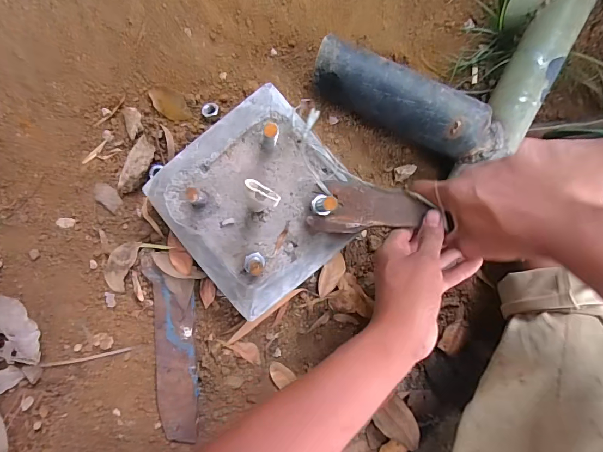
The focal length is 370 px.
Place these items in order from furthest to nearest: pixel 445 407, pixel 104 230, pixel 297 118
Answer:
pixel 445 407
pixel 104 230
pixel 297 118

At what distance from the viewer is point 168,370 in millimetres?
461

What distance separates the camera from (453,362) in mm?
534

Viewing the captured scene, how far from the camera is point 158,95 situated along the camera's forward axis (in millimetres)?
506

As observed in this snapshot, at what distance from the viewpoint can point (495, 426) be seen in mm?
401

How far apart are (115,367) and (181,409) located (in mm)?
99

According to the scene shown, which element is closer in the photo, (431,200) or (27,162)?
(431,200)

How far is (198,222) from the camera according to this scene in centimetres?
42.0

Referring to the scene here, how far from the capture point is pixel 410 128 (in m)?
0.48

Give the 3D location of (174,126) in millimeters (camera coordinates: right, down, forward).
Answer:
(-176, -138, 498)

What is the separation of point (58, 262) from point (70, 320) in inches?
3.06

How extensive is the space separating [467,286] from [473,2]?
1.320 feet

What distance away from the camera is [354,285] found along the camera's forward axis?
0.51 metres

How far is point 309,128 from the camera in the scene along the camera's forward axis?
43.2 centimetres

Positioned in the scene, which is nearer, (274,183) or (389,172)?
(274,183)

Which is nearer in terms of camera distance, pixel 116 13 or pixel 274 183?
pixel 274 183

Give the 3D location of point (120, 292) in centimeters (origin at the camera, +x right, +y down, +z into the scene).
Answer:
(-23.7, 8.7, 46.4)

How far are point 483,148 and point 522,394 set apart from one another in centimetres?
26.8

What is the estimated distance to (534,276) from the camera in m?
0.44

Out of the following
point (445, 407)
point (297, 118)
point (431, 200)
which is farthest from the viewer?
point (445, 407)

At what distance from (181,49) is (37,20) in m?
0.22

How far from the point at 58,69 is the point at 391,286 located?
53.3 cm

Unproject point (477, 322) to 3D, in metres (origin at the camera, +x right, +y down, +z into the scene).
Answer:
(0.237, 0.132, 0.530)
